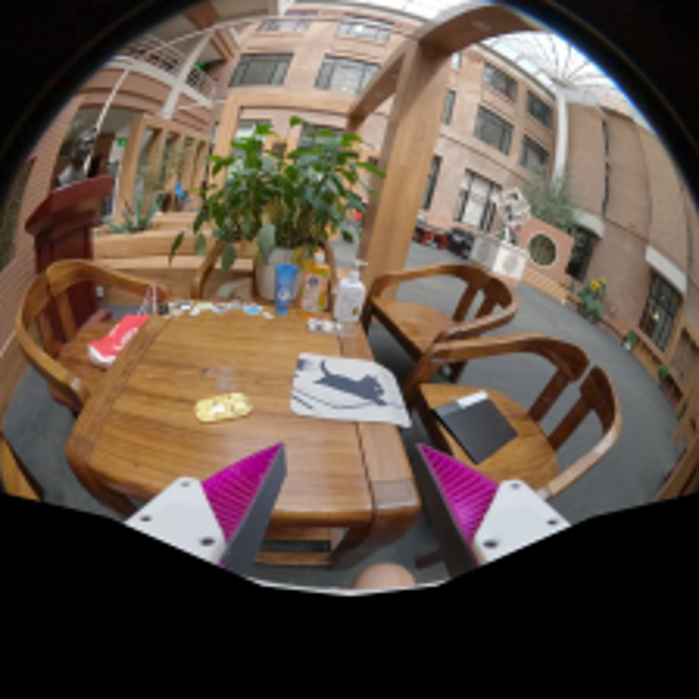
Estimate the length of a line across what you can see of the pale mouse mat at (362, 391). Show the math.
Physical size ≈ 24.2 cm
Endpoints: (295, 384), (400, 395)
Size in the image = √((400 - 295)² + (395 - 384)²) = 106 px
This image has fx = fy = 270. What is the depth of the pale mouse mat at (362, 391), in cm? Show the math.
Depth = focal length · physical size / size in the image = 270 · 24.2 / 106 = 61.6 cm
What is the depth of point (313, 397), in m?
0.558
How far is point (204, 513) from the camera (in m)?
0.076
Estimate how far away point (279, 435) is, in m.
0.458
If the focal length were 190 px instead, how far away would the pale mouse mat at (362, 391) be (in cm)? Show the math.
Depth = focal length · physical size / size in the image = 190 · 24.2 / 106 = 43.4 cm
